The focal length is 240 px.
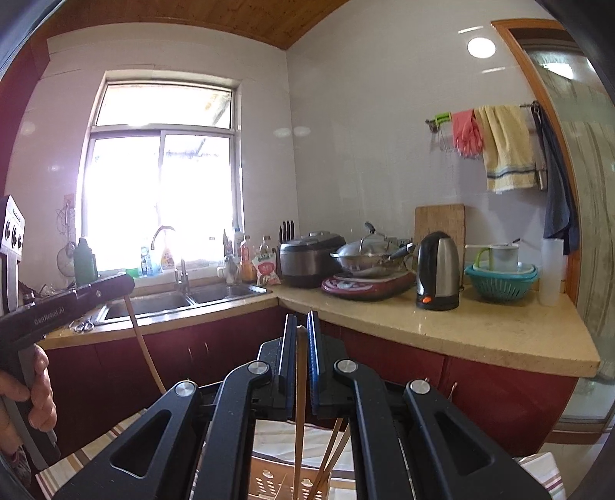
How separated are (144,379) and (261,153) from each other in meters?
1.567

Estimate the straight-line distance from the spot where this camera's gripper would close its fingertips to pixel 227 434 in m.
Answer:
0.086

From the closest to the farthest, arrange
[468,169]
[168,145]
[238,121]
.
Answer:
[468,169]
[168,145]
[238,121]

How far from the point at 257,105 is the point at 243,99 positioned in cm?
12.8

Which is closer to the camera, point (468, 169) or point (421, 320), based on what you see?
point (421, 320)

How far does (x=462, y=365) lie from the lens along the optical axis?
16.12 inches

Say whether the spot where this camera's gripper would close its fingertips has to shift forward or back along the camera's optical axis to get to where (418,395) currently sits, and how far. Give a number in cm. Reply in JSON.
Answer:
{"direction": "back", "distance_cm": 7.0}

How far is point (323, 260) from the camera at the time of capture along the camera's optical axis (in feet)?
3.516

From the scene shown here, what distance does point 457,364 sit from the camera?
41.9 cm

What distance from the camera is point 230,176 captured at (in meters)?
1.567

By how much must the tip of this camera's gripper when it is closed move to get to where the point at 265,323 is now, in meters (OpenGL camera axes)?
(-0.149, -0.216, -0.838)

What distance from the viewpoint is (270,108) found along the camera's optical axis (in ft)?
5.191

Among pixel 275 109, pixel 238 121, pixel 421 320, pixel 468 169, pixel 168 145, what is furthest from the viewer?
pixel 275 109

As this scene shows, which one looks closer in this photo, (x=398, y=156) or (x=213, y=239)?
(x=398, y=156)

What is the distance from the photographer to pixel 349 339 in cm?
69.0

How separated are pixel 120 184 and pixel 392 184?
5.297 feet

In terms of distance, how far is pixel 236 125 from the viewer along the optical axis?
58.84 inches

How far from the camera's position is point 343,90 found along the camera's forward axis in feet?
4.051

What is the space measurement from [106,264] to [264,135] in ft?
4.656

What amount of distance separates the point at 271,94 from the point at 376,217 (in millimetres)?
1374

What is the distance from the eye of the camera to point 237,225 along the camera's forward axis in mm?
1581

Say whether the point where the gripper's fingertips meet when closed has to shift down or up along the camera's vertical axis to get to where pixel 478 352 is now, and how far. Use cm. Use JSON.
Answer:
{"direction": "down", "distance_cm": 15.4}

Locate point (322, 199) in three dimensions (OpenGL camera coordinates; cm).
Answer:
(15.0, 43.3, -154.6)

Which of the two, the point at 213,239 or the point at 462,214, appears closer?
the point at 462,214

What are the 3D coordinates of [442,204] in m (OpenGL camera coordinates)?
(0.645, 0.270, -0.909)

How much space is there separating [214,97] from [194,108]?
20.3cm

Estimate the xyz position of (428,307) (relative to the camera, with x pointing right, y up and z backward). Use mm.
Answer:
(385, -134, -628)
